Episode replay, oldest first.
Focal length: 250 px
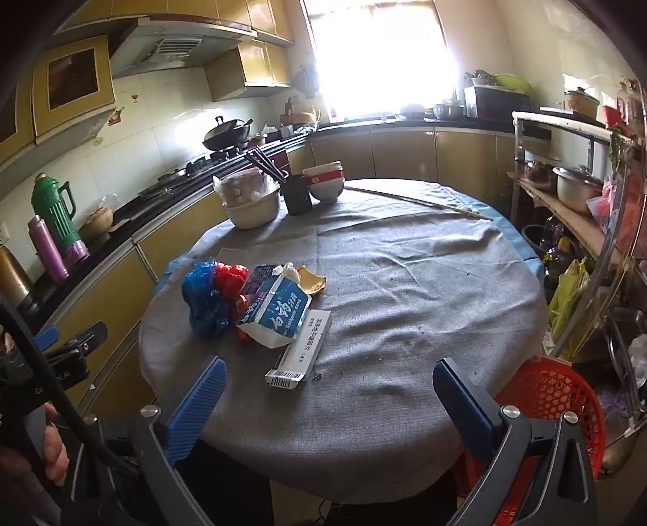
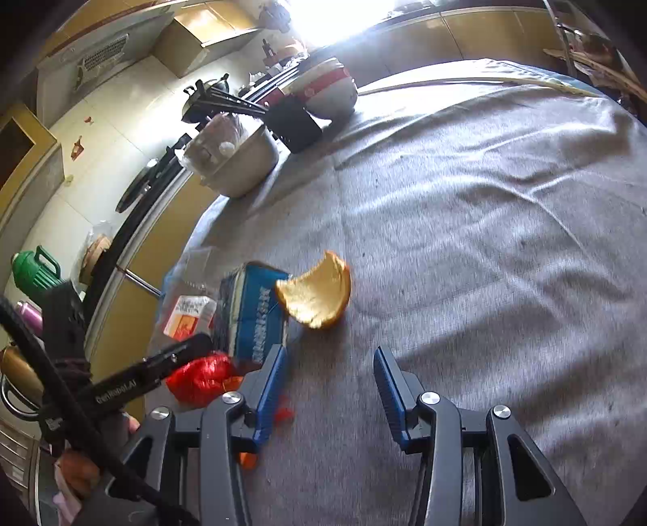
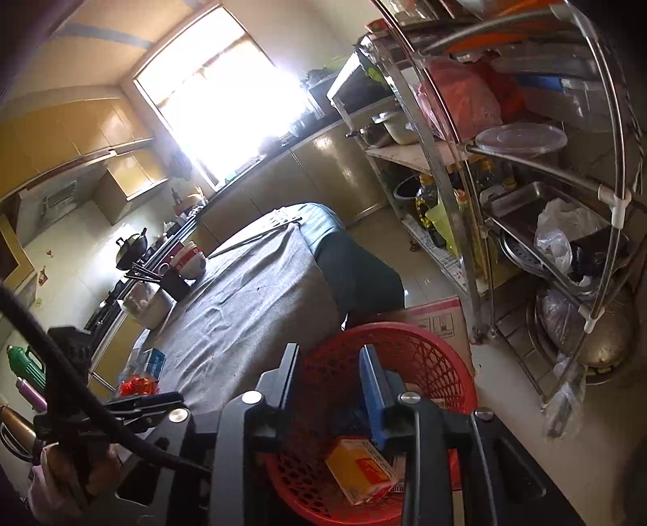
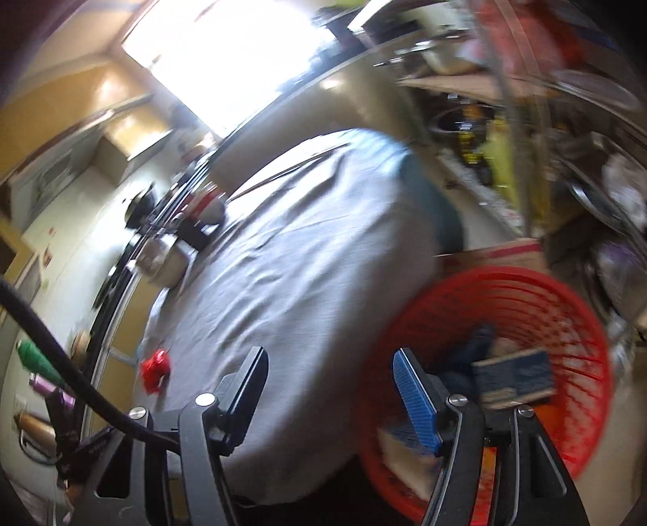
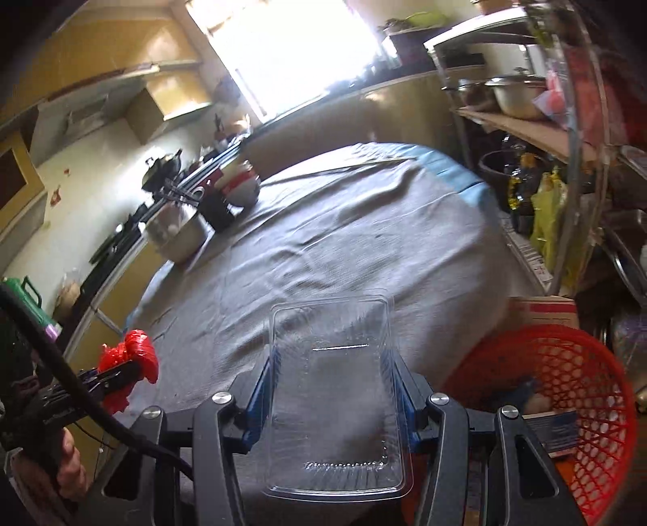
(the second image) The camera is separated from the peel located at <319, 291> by 16.9 centimetres.
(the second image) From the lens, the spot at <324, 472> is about 11.4 centimetres away.
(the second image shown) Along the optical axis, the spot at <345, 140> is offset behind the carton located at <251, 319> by 16.3 centimetres.
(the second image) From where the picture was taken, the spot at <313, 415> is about 14.0 centimetres away.
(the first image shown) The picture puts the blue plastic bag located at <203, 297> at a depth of 32.0 centimetres.
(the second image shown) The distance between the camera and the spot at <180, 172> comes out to 57.3 centimetres.
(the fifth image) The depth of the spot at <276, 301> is 29.5 centimetres.
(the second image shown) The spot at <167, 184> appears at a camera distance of 54.6 centimetres.
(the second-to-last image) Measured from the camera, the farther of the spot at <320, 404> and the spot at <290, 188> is the spot at <290, 188>.
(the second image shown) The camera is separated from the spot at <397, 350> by 13.3 centimetres.
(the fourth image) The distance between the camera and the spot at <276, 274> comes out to 32.4 centimetres.
